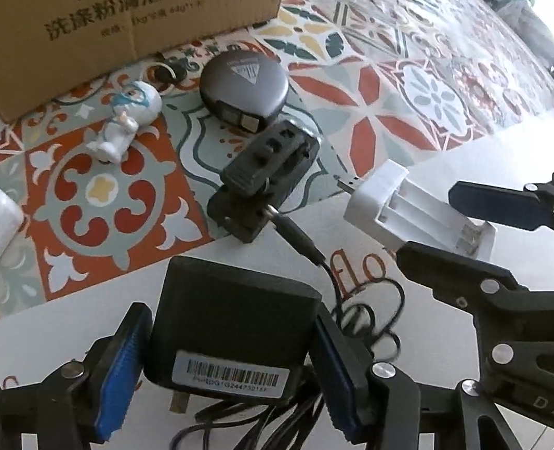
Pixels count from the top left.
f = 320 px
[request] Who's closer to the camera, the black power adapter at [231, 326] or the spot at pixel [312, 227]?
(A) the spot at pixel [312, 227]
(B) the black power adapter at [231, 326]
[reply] B
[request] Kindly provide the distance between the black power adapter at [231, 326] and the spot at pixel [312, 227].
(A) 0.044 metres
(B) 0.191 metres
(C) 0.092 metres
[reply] C
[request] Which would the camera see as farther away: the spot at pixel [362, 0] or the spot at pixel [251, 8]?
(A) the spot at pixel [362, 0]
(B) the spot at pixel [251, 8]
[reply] A
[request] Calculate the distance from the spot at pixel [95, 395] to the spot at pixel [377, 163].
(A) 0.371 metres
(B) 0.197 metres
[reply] B
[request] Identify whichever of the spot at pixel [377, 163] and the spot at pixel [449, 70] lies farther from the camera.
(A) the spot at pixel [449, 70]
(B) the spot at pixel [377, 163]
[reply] A
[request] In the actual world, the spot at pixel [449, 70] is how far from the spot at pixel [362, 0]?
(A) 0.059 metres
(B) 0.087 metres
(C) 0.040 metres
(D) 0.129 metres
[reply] D
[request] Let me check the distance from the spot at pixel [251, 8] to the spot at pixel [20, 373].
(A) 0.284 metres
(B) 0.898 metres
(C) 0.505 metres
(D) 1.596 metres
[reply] A
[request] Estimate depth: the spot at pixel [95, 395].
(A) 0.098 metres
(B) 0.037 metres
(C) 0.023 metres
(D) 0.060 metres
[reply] D
